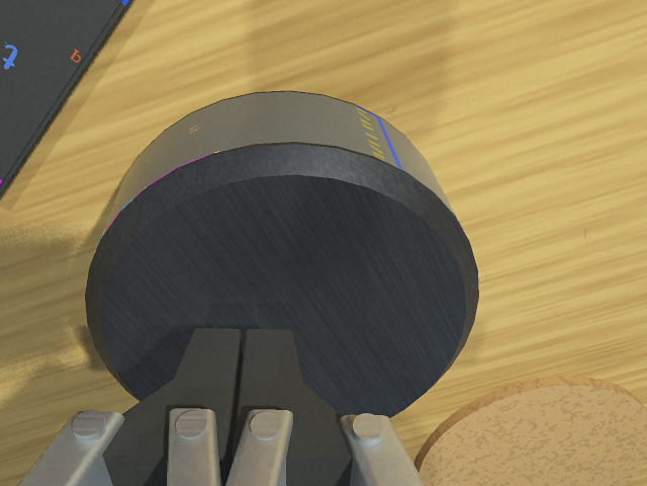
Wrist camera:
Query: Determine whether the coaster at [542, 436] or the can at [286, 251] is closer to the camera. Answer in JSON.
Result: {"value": "can"}
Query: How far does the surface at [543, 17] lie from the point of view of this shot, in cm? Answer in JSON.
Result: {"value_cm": 12.6}
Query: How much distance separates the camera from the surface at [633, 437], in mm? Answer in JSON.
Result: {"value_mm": 210}
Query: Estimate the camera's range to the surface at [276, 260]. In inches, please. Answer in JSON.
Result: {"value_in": 4.4}
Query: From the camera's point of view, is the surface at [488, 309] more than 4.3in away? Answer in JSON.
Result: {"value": true}
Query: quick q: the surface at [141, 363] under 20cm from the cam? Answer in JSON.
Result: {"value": true}
